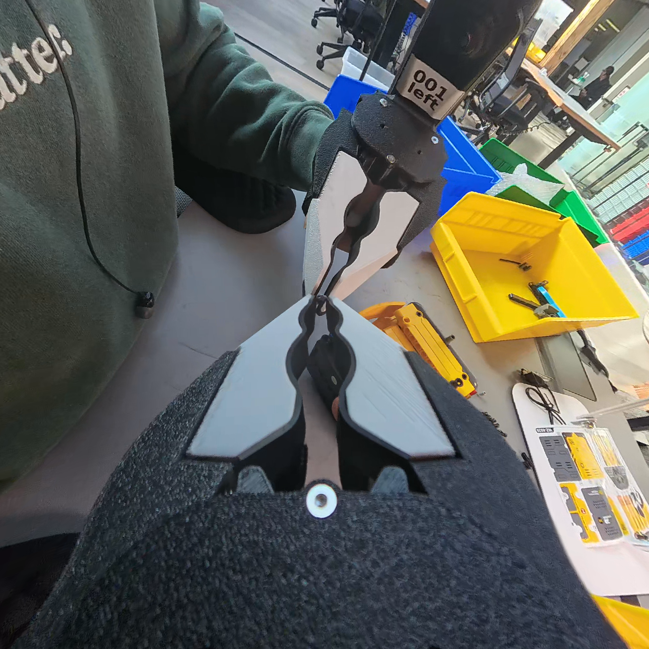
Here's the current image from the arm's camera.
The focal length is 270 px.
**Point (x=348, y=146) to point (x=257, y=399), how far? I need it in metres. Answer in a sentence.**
The vector from point (x=348, y=146) to point (x=257, y=399) has a length of 0.172 m.

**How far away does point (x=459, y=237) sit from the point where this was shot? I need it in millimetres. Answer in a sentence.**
Measured from the camera, point (x=459, y=237) is 481 mm away.

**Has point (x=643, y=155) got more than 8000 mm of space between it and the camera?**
No.

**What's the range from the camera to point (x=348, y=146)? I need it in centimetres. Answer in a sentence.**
From where the picture was taken, point (x=348, y=146) is about 17.6 cm away.

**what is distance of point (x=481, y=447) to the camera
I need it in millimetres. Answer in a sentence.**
Seen from the camera, point (x=481, y=447) lies at a depth of 65 mm.

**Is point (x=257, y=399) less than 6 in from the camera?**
Yes.

